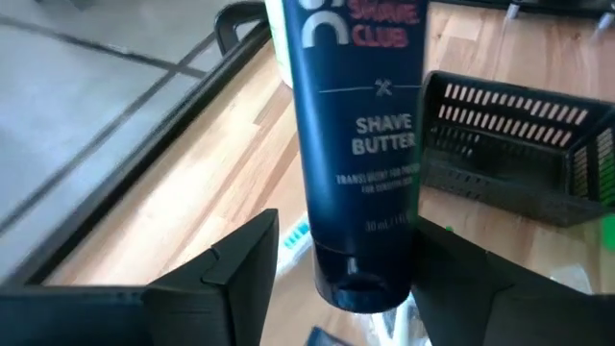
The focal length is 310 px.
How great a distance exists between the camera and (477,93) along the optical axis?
29.6 cm

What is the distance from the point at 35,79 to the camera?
80.71 inches

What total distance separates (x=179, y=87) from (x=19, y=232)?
1.032m

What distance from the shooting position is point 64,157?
1.600 metres

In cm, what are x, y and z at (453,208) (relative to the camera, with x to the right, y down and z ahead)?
(12.6, 2.8, 27.3)

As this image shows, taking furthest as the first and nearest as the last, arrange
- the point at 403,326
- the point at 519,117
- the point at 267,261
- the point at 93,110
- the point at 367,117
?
the point at 93,110 > the point at 519,117 > the point at 403,326 > the point at 267,261 > the point at 367,117

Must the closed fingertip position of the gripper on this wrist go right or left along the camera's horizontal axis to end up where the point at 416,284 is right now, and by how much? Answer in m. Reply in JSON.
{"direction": "right", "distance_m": 0.020}

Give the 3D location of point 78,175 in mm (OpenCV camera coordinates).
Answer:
(-1139, -2, 1519)

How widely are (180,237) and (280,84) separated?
0.225 m

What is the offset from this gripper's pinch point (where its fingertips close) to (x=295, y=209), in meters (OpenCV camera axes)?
(-0.023, 0.012, 0.181)

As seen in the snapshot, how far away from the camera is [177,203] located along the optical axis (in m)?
0.309

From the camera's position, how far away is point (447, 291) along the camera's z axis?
2.91 inches

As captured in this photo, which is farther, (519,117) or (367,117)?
(519,117)

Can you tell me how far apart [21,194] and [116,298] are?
1992 millimetres

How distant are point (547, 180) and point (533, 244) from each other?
0.071 m

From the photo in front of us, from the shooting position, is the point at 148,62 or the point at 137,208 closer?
the point at 137,208

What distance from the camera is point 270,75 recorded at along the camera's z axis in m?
0.413

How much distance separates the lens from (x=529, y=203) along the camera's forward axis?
0.768 ft

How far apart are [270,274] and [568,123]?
31.3 cm

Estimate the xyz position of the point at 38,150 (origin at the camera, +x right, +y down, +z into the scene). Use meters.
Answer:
(-1.450, -0.136, 1.650)

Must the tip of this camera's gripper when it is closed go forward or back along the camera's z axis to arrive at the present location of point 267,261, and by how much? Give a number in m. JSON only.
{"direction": "back", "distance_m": 0.020}

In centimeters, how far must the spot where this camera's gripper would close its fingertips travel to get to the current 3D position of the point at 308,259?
15.9

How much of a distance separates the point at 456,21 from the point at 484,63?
0.104m

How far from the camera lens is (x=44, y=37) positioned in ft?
7.733

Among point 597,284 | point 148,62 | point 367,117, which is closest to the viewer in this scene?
point 367,117

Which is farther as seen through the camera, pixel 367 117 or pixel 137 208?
pixel 137 208

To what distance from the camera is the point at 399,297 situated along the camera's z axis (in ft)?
0.273
